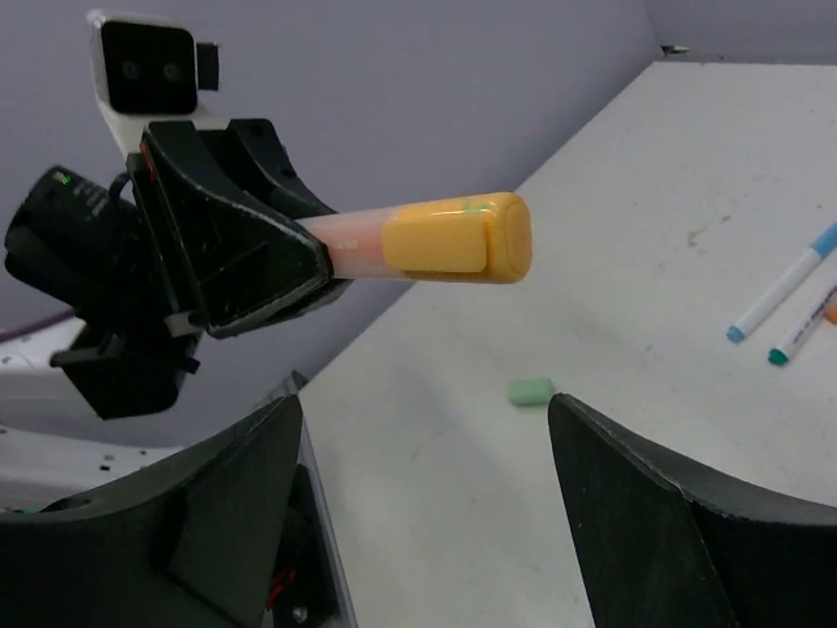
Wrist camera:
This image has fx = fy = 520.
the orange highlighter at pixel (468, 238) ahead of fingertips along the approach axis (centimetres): 2
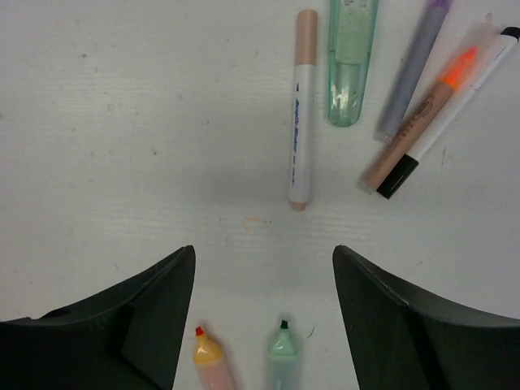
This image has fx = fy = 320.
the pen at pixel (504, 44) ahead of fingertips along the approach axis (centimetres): 12
